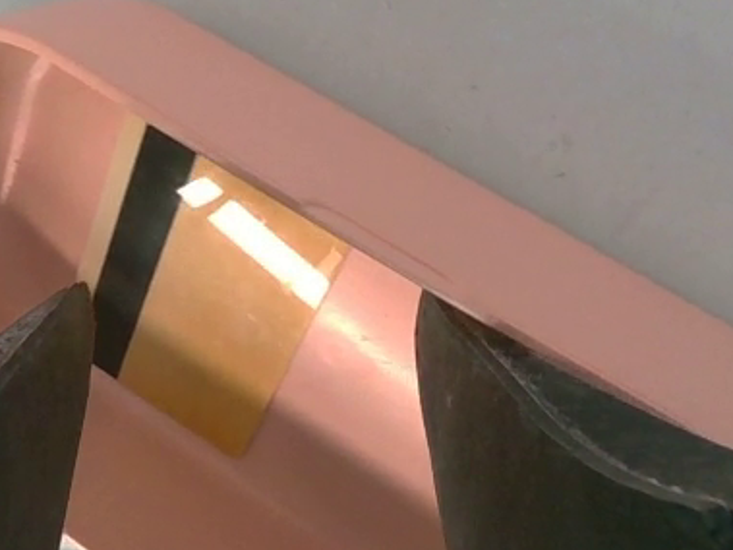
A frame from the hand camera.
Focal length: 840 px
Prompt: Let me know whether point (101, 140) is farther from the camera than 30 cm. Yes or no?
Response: no

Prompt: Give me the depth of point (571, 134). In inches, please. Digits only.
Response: 5.7

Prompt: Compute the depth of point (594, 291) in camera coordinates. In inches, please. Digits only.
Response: 5.3

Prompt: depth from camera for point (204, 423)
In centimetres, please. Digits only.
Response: 18.8

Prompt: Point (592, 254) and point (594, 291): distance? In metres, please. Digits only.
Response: 0.014

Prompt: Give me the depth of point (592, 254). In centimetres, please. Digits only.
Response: 14.6

